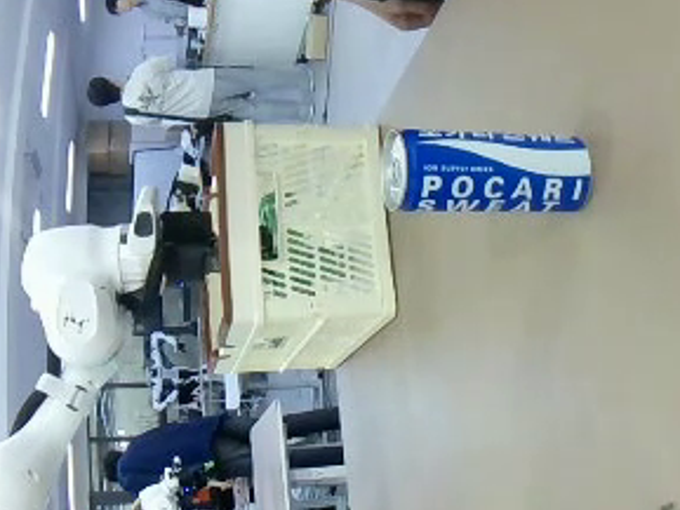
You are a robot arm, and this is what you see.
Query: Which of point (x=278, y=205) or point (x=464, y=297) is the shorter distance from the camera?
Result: Point (x=464, y=297).
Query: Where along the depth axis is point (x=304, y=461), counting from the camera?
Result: 350.7 cm.
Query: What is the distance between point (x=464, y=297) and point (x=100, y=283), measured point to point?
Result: 47.8 cm.
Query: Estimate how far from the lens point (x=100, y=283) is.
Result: 102.4 cm.
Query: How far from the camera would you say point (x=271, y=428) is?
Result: 362.1 cm.
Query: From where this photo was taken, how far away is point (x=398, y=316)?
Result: 98.7 cm.
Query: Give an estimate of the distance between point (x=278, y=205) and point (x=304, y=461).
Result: 269.6 cm.
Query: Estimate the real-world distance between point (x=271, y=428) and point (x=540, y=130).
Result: 313.5 cm.
